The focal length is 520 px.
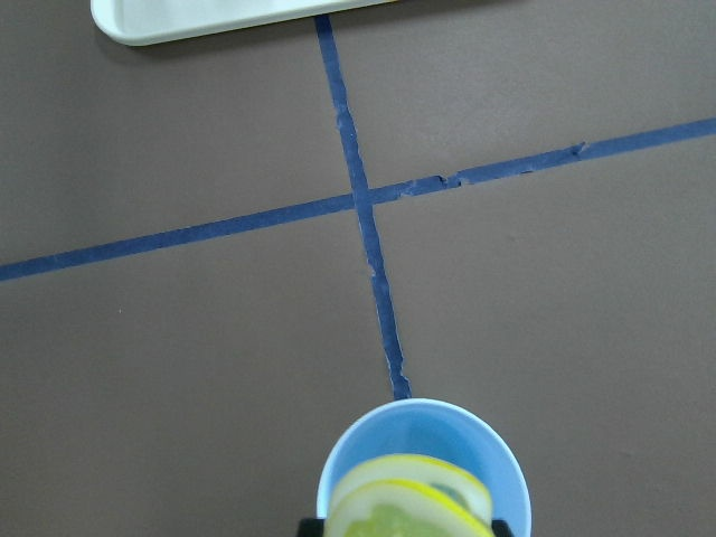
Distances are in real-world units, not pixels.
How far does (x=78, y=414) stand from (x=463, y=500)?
0.238 meters

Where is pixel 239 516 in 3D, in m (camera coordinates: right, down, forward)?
(-0.063, 0.131, 0.272)

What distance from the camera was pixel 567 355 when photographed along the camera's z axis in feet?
0.916

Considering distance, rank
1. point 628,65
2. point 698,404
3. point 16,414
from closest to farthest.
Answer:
point 698,404, point 16,414, point 628,65

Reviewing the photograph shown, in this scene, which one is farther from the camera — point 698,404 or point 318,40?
point 318,40

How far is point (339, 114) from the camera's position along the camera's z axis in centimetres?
32.2

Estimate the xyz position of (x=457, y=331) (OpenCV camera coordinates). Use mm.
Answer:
(54, 36, 286)

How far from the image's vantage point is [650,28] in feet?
1.054

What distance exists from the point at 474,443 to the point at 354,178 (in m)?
0.168

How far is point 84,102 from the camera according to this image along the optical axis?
336 mm

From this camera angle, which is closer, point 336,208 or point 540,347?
point 540,347

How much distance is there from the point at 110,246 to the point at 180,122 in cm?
8.9

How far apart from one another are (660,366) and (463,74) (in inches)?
8.00

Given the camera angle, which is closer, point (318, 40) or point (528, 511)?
point (528, 511)

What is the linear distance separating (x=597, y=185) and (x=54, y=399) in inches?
13.18

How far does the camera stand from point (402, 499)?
0.137 m

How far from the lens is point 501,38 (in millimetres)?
327

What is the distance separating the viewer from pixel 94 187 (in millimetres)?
322

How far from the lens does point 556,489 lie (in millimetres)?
264

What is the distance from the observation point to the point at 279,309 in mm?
296

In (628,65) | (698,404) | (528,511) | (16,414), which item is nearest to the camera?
(528,511)

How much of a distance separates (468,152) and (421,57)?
7.1 centimetres

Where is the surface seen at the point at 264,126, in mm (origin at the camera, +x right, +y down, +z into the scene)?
(-59, -87, 323)
